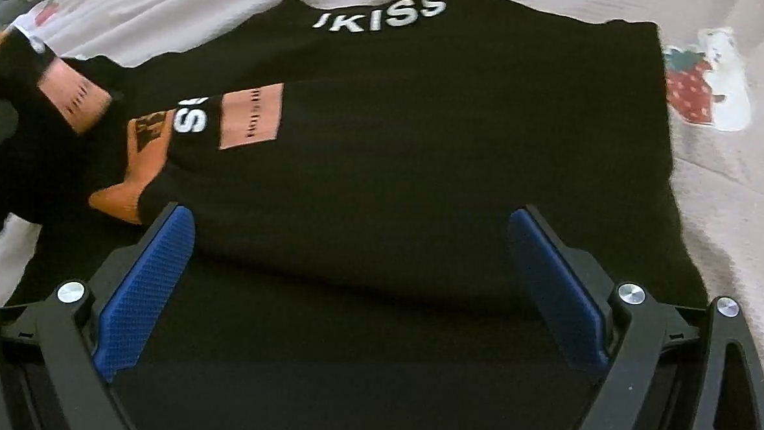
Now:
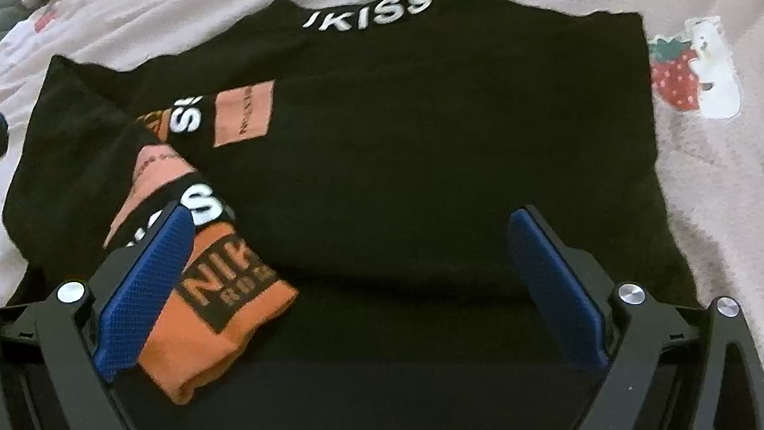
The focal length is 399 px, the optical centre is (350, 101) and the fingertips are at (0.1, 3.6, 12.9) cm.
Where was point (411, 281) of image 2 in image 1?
[419, 288]
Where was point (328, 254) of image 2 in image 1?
[337, 261]
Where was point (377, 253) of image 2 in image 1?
[387, 260]
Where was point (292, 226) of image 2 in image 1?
[298, 231]
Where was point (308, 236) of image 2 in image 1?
[316, 242]
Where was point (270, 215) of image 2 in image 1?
[276, 219]
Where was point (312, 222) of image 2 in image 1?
[321, 228]
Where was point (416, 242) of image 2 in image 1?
[427, 250]
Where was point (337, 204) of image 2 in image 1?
[348, 211]
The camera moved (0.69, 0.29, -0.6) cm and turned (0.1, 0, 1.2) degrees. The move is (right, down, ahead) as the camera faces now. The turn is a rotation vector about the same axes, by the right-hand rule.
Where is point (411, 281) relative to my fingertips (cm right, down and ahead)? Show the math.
Match in image 1: (419, 288)
Lens distortion: too large to triangulate
Depth by eye ~ 15.3 cm
Right of the camera ~ 2.5 cm
Down from the camera ~ 7.5 cm
Offset = (right, down, depth) - fingertips = (2.5, 7.5, 15.3) - (0.1, 3.6, 12.9) = (2.4, 3.9, 2.4) cm
Is that point where the fingertips would close? no
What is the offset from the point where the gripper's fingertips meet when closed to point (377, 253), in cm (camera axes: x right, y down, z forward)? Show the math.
Match in image 1: (387, 260)
Lens distortion: too large to triangulate
Depth by eye ~ 15.9 cm
Right of the camera ~ 1.1 cm
Down from the camera ~ 6.4 cm
Offset = (right, down, depth) - fingertips = (1.1, 6.4, 15.9) - (0.1, 3.6, 12.9) = (1.0, 2.8, 3.0) cm
Is that point where the fingertips would close? no
